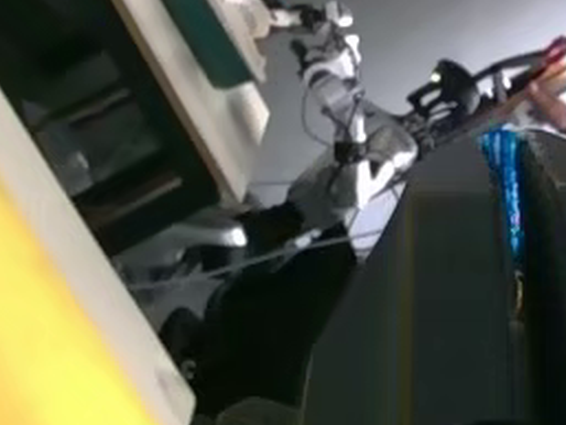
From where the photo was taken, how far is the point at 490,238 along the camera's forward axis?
7.2 cm

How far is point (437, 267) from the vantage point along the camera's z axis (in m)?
0.07

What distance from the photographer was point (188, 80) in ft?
4.24

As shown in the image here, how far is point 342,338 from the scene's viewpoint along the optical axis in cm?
6.8

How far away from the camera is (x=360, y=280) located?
73mm

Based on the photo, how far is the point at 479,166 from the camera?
8.4 centimetres

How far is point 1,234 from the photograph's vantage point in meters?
0.50

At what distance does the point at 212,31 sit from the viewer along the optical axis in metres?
1.42
